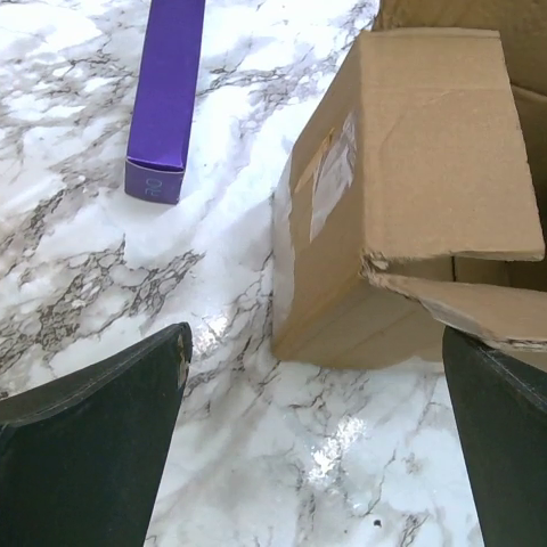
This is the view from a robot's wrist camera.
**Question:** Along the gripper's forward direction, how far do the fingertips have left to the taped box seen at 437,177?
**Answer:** The taped box seen at 437,177 is 7.8 centimetres ahead.

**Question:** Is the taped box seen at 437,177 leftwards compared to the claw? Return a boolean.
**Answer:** false

